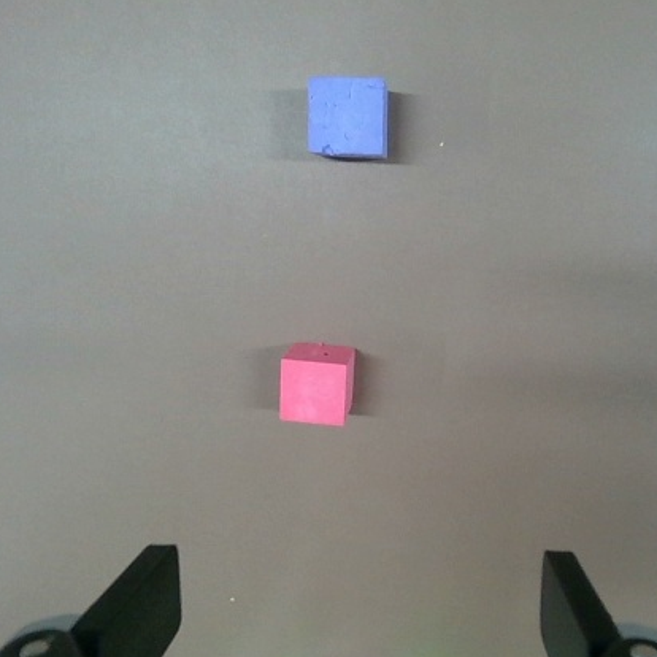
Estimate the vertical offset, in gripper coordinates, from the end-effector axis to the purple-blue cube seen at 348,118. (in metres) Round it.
up by 0.22 m
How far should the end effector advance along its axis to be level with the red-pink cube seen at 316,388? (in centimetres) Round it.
about 40 cm
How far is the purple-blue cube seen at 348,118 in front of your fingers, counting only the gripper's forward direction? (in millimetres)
about 353 mm
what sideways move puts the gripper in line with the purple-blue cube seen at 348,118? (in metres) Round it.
left by 0.03 m
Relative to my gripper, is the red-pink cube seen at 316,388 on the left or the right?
left
